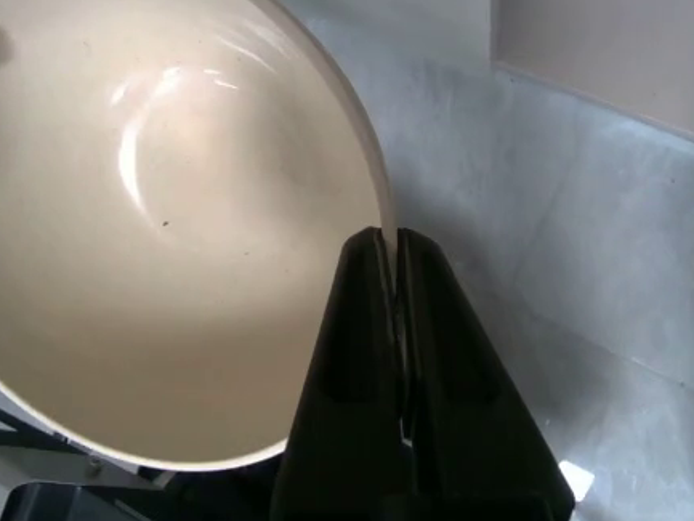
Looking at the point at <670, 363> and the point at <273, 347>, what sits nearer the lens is the point at <273, 347>.
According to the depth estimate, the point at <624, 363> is 64 centimetres from the camera.
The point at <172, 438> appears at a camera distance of 16 centimetres.
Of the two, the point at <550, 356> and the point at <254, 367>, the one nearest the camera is the point at <254, 367>.
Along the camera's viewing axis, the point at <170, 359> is 18 centimetres out.
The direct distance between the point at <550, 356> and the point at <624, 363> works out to 9 centimetres.
